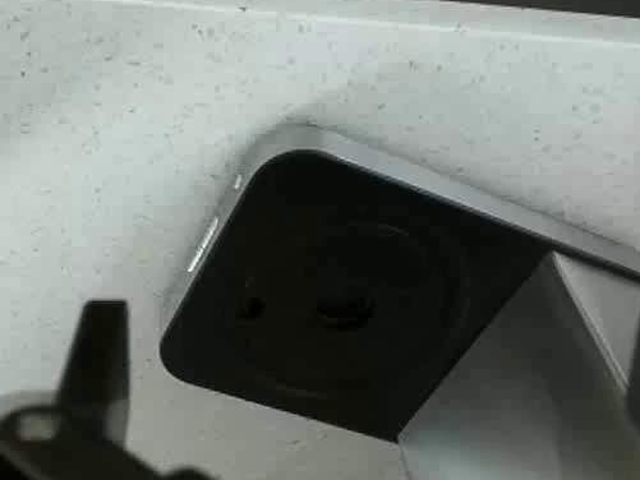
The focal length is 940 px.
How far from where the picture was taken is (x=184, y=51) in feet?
1.517

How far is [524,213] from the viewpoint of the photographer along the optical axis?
536 millimetres

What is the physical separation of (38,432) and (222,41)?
0.373m

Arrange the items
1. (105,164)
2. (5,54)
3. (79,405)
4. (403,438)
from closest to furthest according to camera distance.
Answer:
(79,405), (5,54), (105,164), (403,438)

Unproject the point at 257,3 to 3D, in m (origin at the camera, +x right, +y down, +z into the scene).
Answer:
(-0.031, -0.116, 0.460)

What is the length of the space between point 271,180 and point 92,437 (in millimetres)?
373

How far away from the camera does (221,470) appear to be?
65.8cm

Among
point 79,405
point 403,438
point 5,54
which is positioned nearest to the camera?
point 79,405

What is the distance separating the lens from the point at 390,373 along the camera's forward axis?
573mm

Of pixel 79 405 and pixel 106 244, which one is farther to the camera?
pixel 106 244

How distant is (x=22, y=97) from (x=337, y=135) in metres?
0.165

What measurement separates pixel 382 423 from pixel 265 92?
0.232m

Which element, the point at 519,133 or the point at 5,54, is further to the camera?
the point at 519,133

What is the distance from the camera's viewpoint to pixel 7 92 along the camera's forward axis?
0.462m

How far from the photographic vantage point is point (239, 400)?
61.8 centimetres

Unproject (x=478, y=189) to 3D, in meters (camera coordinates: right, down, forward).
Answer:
(0.086, -0.028, 0.533)

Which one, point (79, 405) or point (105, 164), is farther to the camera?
point (105, 164)

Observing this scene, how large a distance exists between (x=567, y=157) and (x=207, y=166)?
197mm

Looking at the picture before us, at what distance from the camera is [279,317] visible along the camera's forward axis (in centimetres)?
53.4

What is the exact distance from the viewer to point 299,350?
55.0 centimetres

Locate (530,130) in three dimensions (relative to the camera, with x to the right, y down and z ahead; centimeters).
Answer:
(11.1, -5.8, 51.9)

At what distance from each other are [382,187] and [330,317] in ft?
0.295

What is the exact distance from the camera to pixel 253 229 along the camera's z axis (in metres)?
0.496
